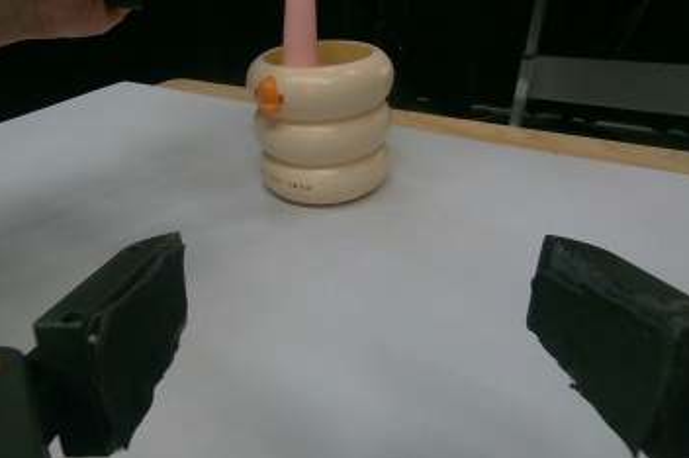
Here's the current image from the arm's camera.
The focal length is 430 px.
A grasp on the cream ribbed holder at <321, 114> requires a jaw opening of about 0.095 m.
